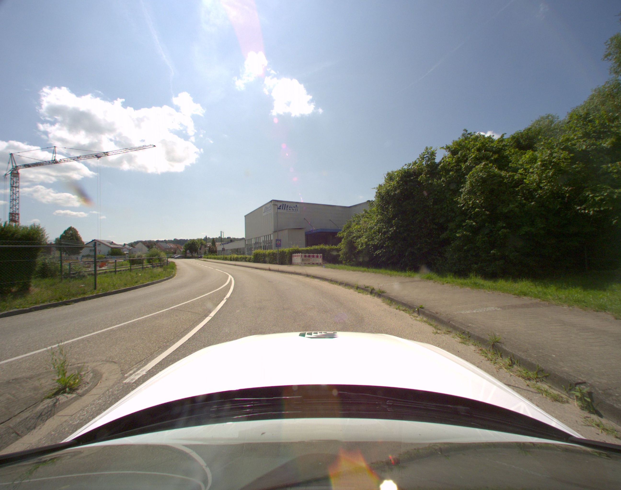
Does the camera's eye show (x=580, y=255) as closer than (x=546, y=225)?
No

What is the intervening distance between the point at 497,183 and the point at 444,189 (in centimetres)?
213

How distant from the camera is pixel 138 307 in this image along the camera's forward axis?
6.59 m

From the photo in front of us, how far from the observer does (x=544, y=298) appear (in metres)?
5.29

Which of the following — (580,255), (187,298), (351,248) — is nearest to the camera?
(187,298)

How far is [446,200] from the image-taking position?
35.2ft

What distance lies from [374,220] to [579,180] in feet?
28.5

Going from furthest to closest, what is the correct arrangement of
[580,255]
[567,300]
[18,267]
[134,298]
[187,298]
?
[580,255] > [18,267] > [134,298] > [187,298] > [567,300]

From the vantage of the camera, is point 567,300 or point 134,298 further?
point 134,298

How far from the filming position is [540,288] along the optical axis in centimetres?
634

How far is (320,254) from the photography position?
24.3 metres

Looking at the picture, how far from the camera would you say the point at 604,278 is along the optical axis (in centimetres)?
723

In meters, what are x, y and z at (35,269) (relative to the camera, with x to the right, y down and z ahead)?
(-11.07, 0.99, 9.20)

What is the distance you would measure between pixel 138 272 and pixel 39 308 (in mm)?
9979

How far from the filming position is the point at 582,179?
721 cm

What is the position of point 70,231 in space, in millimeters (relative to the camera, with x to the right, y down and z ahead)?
(-75963, -3864, 72120)

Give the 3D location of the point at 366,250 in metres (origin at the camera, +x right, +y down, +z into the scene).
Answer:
(3.36, 0.45, 15.14)

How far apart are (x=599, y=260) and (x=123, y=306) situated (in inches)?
684

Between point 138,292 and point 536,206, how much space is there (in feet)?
54.0

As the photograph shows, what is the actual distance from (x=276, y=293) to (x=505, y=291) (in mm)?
6761

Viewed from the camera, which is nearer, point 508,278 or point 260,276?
point 508,278

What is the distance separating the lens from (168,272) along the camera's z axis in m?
17.7

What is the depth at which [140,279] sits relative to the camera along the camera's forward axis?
1298 cm
